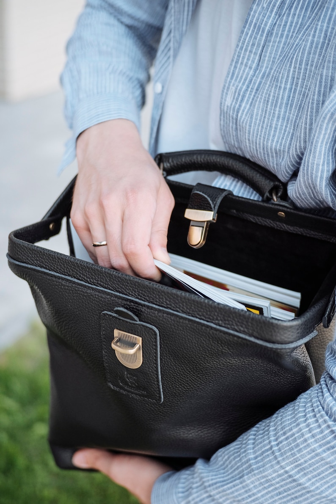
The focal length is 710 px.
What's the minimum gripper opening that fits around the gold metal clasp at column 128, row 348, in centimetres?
3 cm

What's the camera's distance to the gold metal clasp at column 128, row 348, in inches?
27 in

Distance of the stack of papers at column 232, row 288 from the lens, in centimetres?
79 cm

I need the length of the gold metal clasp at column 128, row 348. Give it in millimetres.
42 mm

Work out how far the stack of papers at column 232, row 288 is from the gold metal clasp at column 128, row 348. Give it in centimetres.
16 cm

